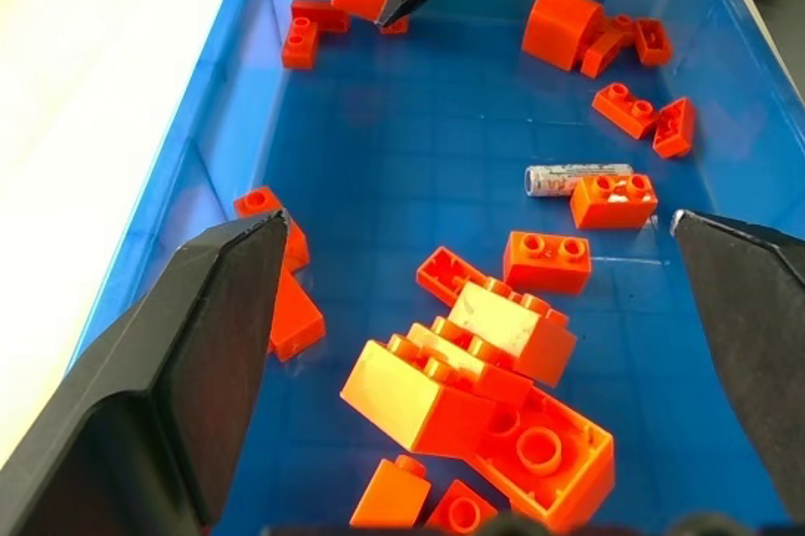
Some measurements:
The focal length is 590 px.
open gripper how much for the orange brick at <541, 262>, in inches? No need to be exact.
Around 1 in across.

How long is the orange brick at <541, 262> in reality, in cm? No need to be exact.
Somewhere around 3 cm.

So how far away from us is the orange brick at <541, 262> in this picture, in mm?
Depth: 221 mm.

